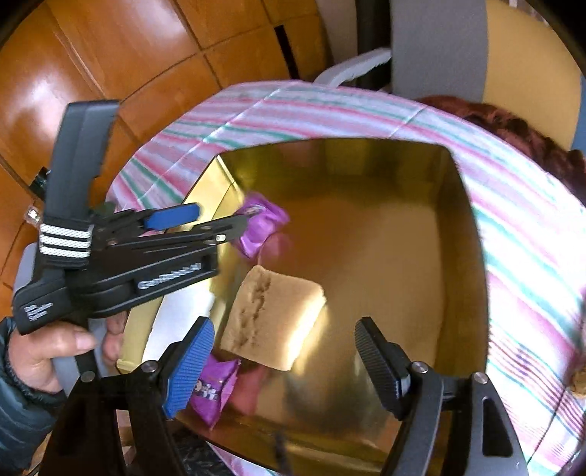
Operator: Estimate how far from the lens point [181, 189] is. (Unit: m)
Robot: Around 0.351 m.
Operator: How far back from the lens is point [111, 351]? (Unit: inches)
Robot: Around 4.0 in.
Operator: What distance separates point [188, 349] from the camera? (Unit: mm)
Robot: Around 80 mm.
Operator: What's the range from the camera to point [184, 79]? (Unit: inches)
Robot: Around 25.2 in.
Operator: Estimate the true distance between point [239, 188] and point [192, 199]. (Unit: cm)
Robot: Around 7.6 cm.
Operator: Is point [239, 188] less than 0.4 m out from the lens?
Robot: Yes.
